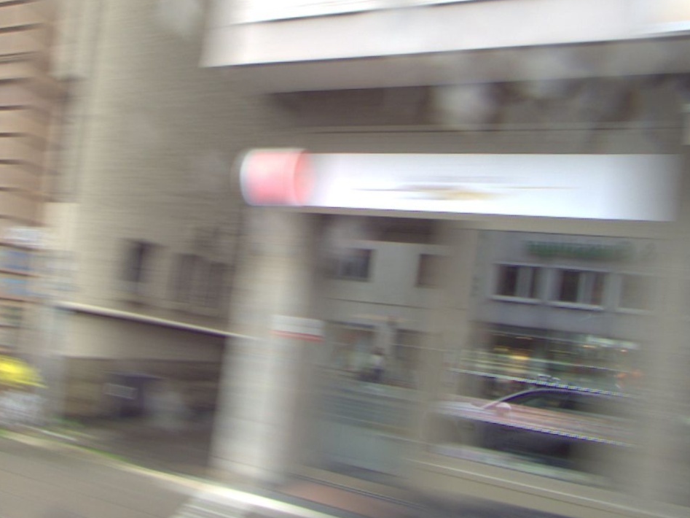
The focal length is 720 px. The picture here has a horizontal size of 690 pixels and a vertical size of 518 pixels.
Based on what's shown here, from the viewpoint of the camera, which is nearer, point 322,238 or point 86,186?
point 322,238

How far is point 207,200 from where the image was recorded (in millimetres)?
11224

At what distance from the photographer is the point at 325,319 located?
23.0 ft

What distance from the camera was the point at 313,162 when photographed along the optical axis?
6.60 metres

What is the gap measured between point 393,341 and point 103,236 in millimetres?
3879

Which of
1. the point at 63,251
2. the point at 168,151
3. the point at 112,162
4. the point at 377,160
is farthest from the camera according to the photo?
the point at 168,151

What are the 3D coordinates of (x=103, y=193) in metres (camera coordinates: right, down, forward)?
(-3.08, -0.82, 8.94)

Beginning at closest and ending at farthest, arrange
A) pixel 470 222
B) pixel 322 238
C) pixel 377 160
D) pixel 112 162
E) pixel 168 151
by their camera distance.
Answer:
1. pixel 470 222
2. pixel 377 160
3. pixel 322 238
4. pixel 112 162
5. pixel 168 151

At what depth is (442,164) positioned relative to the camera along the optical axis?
20.4ft

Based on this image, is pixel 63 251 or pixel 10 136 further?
pixel 63 251

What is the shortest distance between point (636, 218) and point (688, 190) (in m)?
0.36

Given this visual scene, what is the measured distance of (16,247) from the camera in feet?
24.7

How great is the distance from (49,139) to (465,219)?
480 cm

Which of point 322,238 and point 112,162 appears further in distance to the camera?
point 112,162

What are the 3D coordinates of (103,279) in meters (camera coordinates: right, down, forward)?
(-3.14, 0.24, 9.01)

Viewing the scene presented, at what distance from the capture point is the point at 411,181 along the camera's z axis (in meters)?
6.29

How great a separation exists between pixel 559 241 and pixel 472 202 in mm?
730

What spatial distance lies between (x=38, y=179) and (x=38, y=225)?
1.67ft

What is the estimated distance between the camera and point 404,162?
635 cm

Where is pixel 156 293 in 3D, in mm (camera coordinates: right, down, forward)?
(-2719, 462, 10117)

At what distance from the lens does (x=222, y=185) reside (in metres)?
11.6

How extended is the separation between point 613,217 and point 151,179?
620 centimetres

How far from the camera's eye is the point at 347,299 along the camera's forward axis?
794cm
